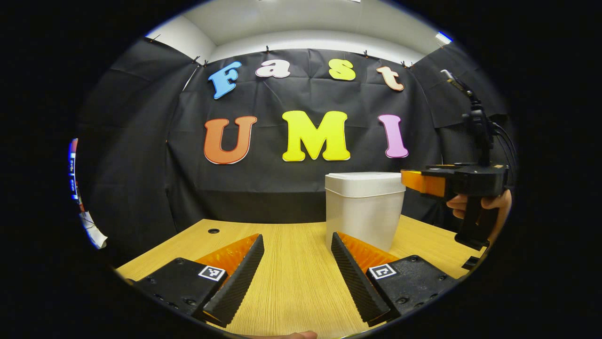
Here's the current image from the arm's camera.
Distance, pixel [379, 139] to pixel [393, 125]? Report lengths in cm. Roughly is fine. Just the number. 14
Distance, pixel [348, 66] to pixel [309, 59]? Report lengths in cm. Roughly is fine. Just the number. 25
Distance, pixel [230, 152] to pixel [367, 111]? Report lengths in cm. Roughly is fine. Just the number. 73
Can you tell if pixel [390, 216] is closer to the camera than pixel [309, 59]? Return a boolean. true
